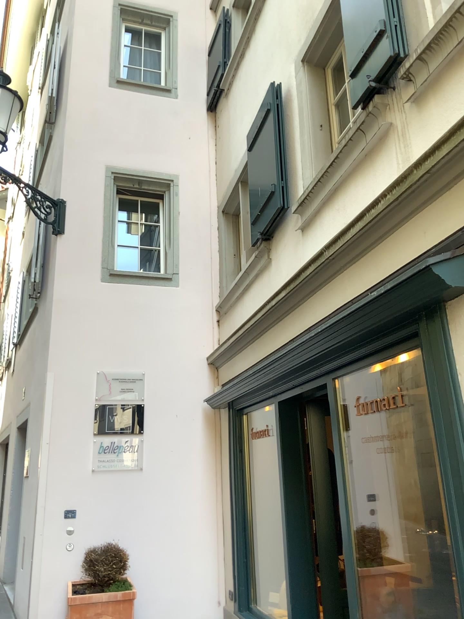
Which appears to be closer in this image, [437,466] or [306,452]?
[437,466]

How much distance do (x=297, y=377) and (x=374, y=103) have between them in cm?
178

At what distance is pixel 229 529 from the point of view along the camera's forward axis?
16.1 feet

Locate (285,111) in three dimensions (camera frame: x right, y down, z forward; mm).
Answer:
(412, -1552, 4070)

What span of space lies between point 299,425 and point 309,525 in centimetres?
75

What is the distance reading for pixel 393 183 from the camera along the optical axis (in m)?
2.37

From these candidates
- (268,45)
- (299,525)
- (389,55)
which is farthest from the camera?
(268,45)

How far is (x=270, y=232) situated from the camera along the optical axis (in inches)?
164

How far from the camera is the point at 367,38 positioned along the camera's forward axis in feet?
8.78

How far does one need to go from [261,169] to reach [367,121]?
61.8 inches

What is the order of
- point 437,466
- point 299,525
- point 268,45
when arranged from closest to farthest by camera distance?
point 437,466 < point 299,525 < point 268,45

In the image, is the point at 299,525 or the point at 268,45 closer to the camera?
the point at 299,525

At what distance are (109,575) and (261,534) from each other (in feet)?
4.57

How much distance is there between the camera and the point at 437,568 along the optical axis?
7.21ft

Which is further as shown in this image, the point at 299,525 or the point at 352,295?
the point at 299,525

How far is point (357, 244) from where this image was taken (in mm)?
2760

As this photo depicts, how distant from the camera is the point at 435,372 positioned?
2170 mm

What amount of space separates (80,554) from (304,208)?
11.7 ft

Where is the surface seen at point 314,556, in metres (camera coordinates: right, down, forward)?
(0.62, 1.89, 3.92)

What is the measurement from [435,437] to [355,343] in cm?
75

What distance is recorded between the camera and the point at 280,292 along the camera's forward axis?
369 centimetres

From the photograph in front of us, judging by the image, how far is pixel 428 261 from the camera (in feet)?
6.66

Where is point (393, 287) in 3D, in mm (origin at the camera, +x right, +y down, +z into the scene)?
(688, -86, 2203)
